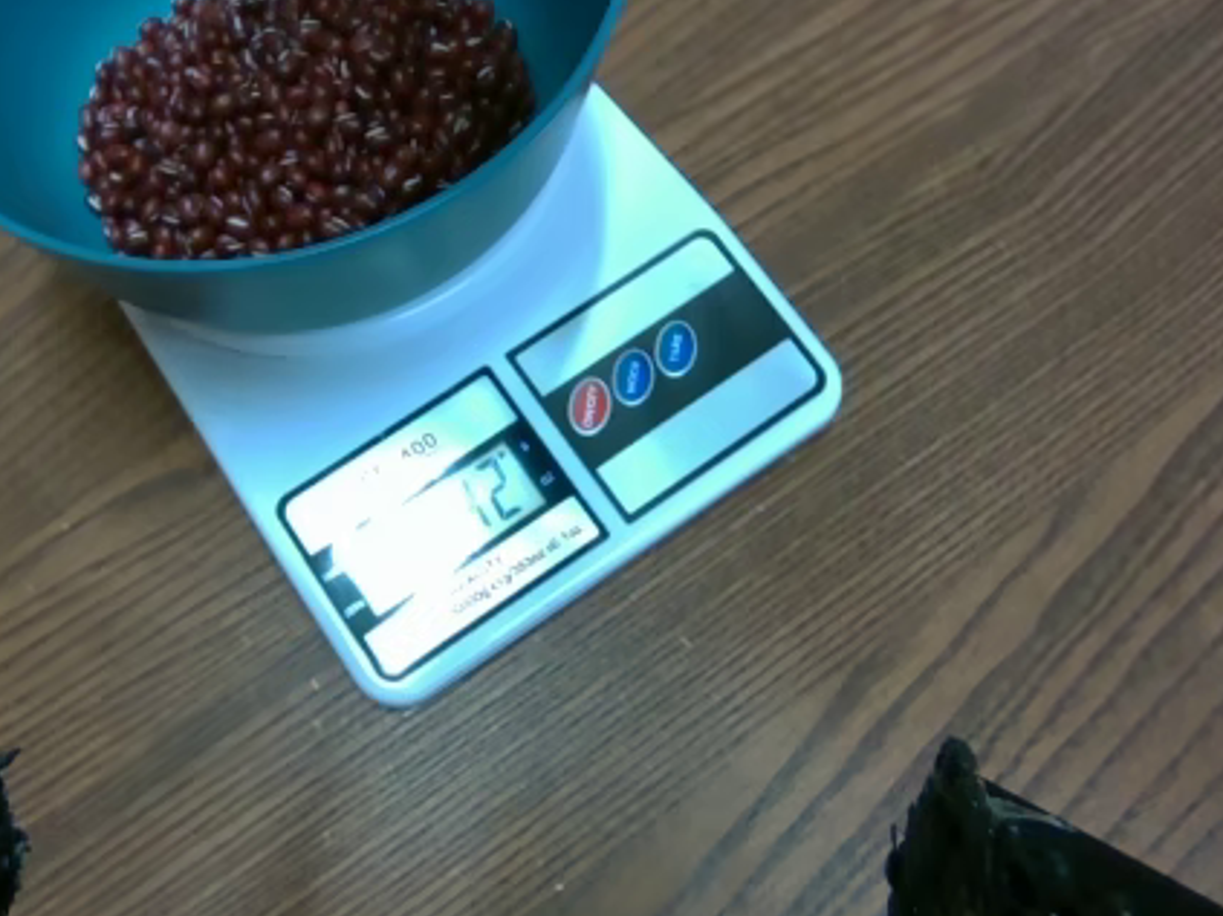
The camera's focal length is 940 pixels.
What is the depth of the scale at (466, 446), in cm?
25.9
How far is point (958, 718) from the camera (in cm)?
23.6
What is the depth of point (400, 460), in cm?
24.8
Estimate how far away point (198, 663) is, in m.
0.254
